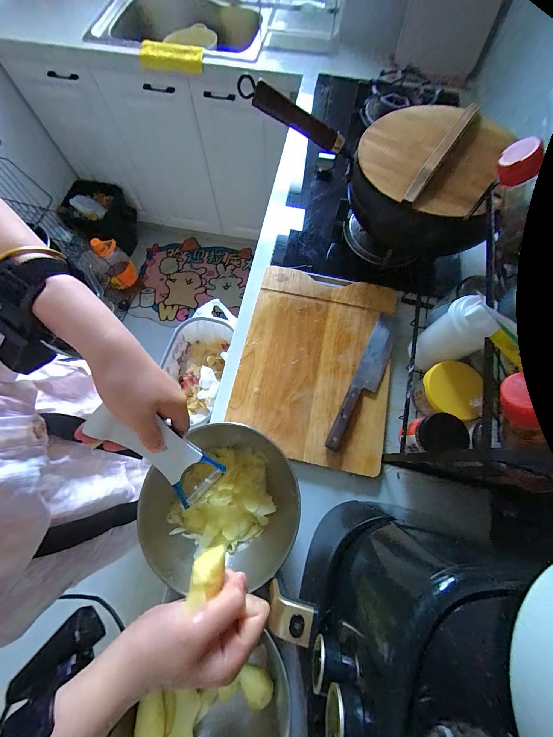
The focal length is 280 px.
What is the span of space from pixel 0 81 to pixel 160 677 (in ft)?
5.888

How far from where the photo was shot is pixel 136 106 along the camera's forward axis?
1.070 metres

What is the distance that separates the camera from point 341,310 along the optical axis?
57.0 cm

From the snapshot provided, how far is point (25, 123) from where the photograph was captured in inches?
44.60

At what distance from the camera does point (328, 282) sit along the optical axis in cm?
59.0

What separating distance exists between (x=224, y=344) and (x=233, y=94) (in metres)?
0.926

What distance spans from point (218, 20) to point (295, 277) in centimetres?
128.6

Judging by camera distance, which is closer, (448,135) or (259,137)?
(448,135)

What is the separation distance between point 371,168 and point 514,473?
1.742ft

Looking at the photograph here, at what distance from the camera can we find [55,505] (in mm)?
316

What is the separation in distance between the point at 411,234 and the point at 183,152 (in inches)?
46.31

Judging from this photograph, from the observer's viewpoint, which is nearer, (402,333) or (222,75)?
(402,333)

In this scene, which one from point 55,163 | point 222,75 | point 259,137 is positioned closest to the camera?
point 222,75

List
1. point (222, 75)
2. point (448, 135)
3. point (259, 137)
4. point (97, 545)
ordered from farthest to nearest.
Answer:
point (259, 137), point (222, 75), point (448, 135), point (97, 545)

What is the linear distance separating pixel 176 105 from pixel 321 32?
544mm

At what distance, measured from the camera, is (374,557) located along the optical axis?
30.5 cm

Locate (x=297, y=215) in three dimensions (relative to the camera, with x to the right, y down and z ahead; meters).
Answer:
(0.145, -1.059, 1.921)

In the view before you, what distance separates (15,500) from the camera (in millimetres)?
204

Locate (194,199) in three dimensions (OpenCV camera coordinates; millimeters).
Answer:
(-420, -863, 1418)

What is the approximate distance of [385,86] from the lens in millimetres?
756

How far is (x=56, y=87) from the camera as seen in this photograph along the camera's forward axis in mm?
1044

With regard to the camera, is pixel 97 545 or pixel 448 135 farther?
pixel 448 135

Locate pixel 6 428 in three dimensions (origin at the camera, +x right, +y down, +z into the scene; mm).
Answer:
(-203, 46, 209)
